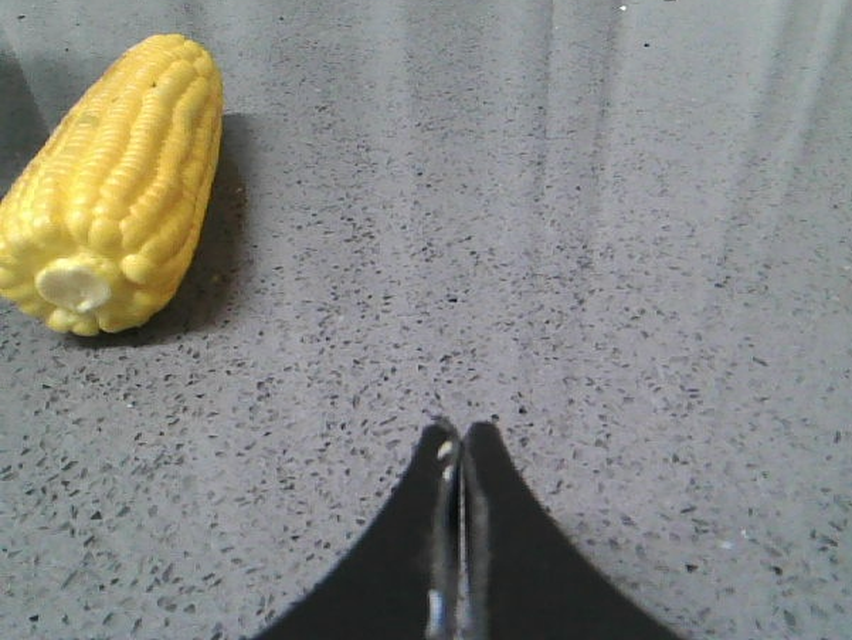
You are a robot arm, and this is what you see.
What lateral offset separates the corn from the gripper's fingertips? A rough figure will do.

9cm to the left.

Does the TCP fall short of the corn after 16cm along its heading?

No.

